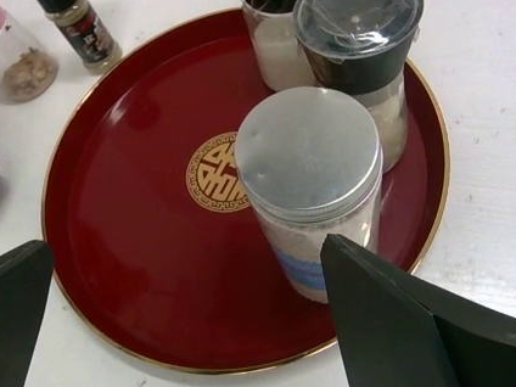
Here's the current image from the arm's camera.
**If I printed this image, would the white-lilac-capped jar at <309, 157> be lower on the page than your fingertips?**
no

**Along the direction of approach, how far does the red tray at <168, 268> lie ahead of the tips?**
0.098 m

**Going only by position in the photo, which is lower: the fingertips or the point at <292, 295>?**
the point at <292, 295>

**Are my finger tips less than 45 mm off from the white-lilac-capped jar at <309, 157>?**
no

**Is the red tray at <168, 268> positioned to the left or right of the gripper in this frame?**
left

